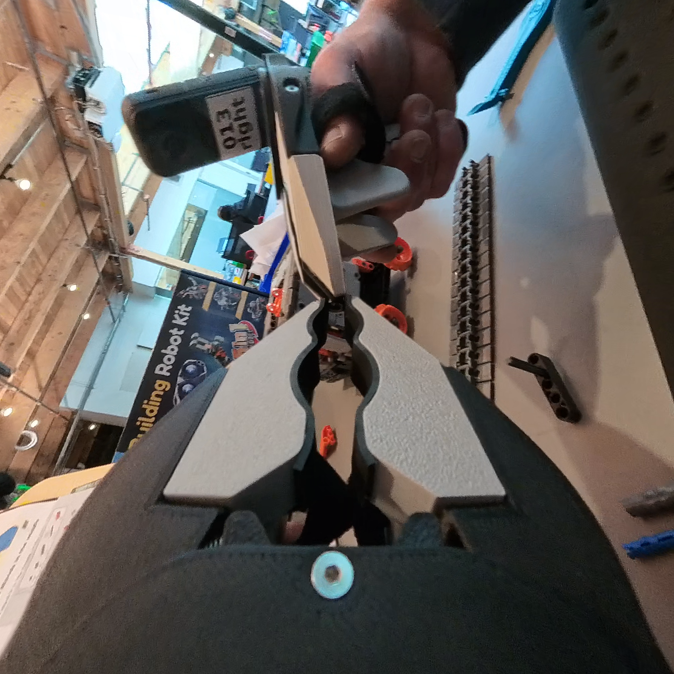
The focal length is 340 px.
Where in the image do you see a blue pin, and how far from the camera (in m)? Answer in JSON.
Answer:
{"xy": [663, 541], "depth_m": 0.121}

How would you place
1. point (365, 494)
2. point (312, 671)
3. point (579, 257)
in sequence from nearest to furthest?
point (312, 671) → point (365, 494) → point (579, 257)

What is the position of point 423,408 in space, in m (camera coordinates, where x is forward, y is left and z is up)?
(0.082, -0.021, -0.017)

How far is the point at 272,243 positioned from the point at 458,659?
1.840 ft

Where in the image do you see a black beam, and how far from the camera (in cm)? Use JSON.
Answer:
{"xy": [555, 389], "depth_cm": 16.9}

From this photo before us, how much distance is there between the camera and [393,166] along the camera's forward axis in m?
0.191

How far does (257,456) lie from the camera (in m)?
0.071

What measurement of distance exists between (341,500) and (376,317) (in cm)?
5.9

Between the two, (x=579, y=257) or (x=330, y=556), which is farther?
(x=579, y=257)

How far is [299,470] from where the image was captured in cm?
7.0

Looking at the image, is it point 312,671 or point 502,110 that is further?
point 502,110

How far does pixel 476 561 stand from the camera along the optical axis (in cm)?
5.1

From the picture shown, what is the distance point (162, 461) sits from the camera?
0.070 metres

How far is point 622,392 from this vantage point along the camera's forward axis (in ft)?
0.489

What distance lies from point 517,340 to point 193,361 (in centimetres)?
40.0

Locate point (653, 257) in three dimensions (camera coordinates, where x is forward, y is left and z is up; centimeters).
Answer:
(13.6, -12.5, 3.2)

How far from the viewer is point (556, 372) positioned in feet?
0.579

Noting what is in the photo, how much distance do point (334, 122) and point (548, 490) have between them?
16.3cm

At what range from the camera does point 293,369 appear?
3.70 inches
